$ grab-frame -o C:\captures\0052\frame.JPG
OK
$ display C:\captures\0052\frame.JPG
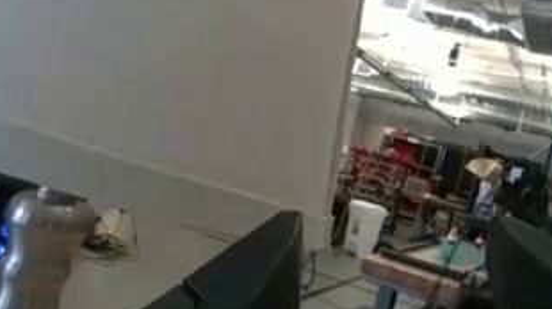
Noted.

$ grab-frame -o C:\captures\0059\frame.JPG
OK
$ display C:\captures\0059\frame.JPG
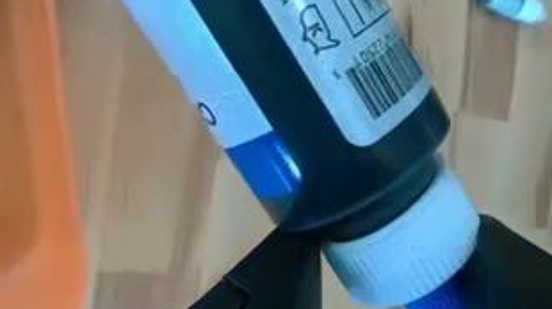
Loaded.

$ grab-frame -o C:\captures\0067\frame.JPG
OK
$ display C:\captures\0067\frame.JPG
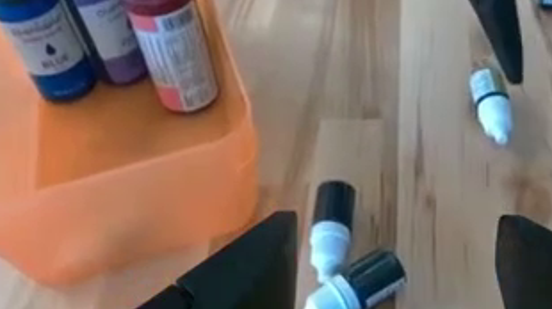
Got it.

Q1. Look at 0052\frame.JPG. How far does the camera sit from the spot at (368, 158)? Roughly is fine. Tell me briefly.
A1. It's roughly 5.9 metres from the lens.

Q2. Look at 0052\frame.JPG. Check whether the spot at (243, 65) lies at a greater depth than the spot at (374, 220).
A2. nope

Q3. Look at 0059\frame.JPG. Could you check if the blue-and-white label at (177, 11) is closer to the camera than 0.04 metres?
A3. nope

